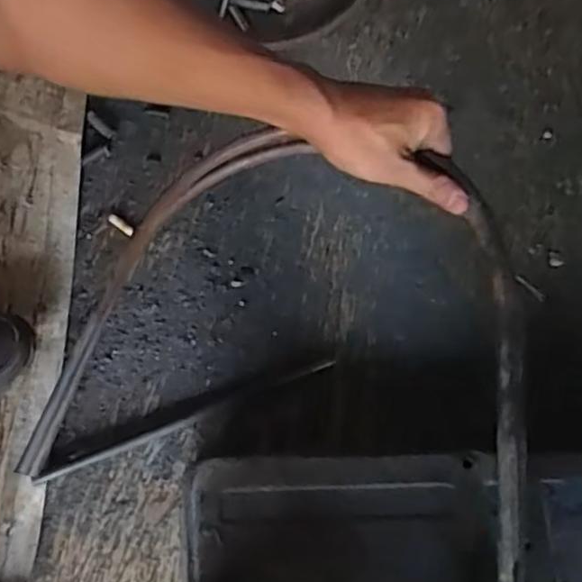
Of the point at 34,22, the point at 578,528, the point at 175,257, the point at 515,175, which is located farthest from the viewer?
the point at 515,175

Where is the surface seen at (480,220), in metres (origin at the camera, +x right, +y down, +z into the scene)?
(0.129, -0.048, 0.501)

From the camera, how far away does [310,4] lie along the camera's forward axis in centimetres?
79.1

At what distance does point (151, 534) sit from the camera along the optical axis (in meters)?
0.554

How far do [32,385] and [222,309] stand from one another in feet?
0.638

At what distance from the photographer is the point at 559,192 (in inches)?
29.35

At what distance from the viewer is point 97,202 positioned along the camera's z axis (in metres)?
0.669

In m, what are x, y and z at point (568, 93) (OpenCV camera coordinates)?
(0.291, -0.209, 0.794)

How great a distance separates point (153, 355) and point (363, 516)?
0.782 ft

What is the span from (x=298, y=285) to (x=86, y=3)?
375 mm

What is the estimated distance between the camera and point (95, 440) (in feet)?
1.891

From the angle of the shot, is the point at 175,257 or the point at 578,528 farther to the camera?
the point at 175,257

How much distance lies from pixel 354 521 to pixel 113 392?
0.242 meters

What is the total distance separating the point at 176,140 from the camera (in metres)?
0.716

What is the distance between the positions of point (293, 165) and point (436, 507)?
0.368 m

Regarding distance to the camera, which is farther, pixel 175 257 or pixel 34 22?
pixel 175 257

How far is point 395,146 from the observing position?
48.7 centimetres

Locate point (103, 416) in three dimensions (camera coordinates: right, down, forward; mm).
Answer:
(-173, 116, 587)

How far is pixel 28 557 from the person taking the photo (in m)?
0.530

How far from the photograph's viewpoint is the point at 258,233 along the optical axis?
68.8 centimetres

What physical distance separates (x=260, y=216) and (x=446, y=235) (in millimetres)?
185

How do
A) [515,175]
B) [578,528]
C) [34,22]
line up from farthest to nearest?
1. [515,175]
2. [578,528]
3. [34,22]
